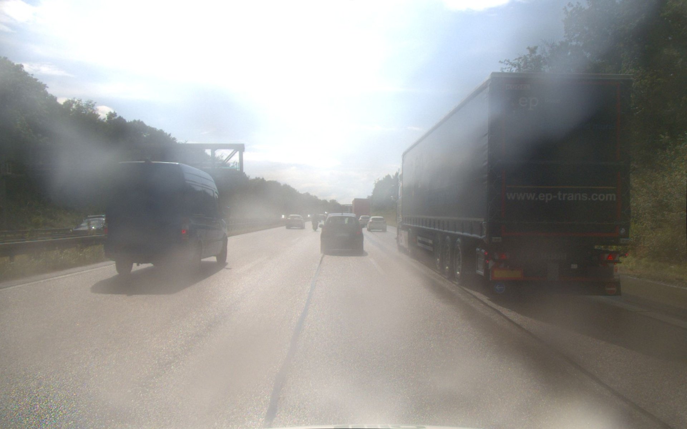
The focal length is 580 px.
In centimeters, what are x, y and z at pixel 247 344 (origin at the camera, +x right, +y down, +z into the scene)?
(-123, 154, 703)

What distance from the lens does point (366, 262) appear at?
19438mm

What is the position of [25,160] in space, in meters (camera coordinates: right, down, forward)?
(-35.98, -5.32, 64.16)

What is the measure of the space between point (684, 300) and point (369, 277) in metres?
6.89

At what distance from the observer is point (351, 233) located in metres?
22.5

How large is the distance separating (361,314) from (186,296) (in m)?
3.50

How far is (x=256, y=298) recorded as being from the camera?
10.9 metres

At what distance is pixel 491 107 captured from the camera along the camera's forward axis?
1018 cm

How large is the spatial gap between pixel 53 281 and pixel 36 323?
5323mm

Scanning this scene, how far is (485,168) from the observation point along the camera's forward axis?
1063 cm

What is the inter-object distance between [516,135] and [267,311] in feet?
16.5

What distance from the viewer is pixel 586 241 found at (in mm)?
9224

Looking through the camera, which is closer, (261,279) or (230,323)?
(230,323)

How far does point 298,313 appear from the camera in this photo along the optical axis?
9139mm

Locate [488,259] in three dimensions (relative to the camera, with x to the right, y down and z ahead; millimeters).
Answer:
(2477, 824, 10256)

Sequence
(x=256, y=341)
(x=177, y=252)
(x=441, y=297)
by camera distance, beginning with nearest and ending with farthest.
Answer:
1. (x=256, y=341)
2. (x=441, y=297)
3. (x=177, y=252)

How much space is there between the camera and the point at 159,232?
12.5 metres

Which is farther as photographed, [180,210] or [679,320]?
[180,210]

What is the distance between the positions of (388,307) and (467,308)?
1.37 meters

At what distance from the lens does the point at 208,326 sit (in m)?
8.04

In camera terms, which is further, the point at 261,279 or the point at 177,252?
the point at 261,279

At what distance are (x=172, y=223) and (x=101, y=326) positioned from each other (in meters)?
4.78

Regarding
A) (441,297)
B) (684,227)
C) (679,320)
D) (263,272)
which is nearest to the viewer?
(679,320)
